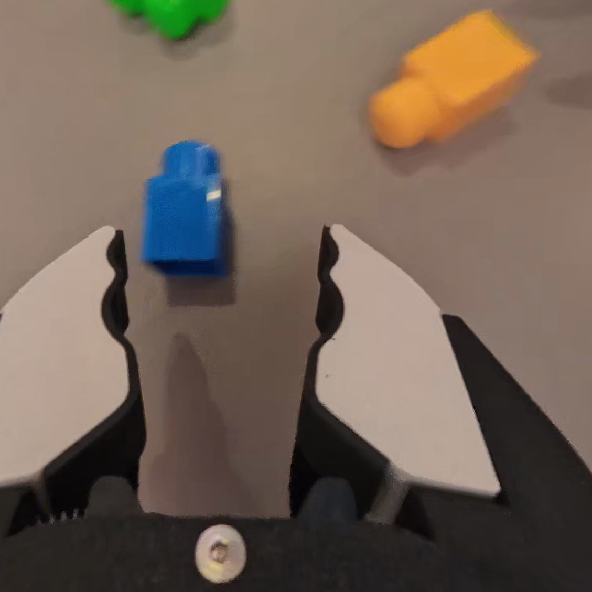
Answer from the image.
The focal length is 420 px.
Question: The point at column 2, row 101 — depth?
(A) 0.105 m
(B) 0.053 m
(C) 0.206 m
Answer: (C)

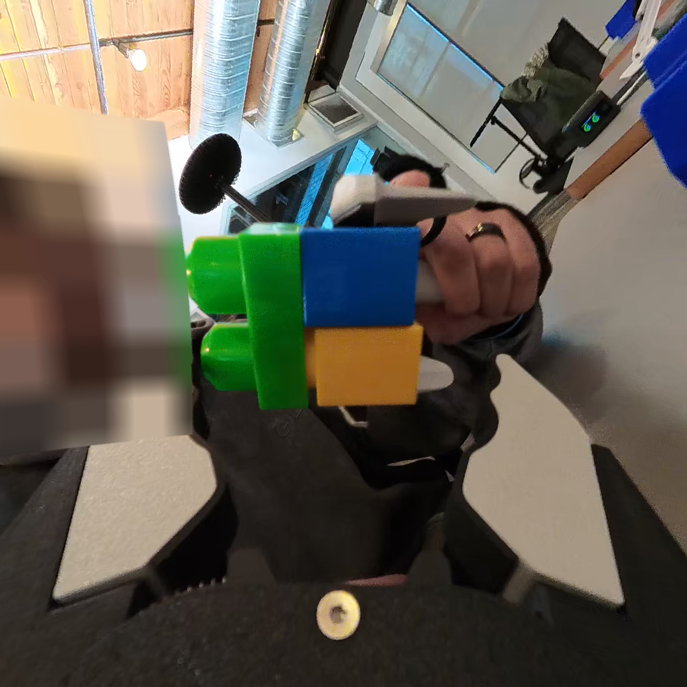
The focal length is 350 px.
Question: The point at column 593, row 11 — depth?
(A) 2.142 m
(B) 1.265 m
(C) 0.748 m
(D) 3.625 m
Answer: (D)

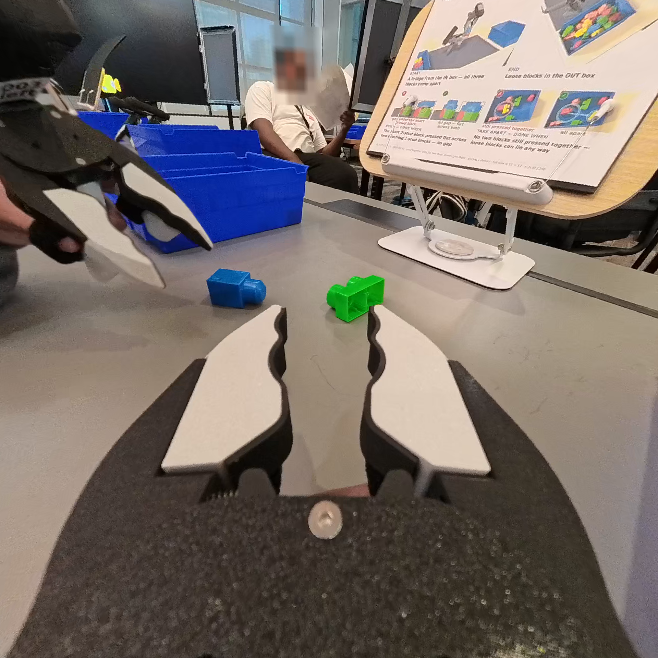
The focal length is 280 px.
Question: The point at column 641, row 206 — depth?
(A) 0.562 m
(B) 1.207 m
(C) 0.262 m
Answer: (B)

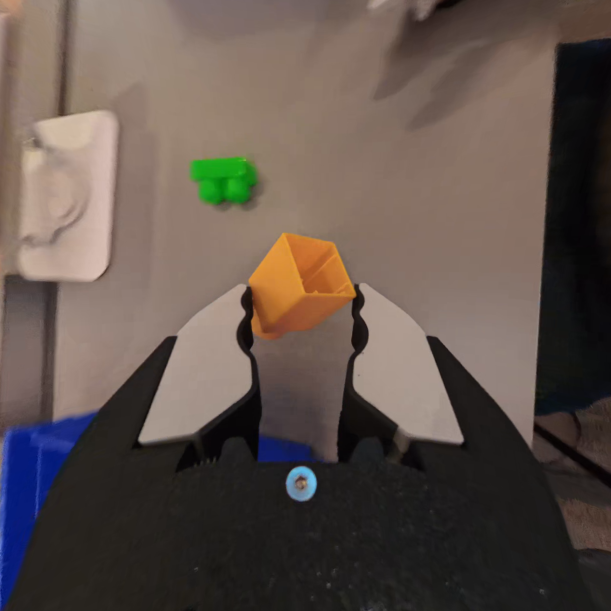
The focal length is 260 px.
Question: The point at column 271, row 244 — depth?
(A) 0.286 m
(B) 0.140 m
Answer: (A)

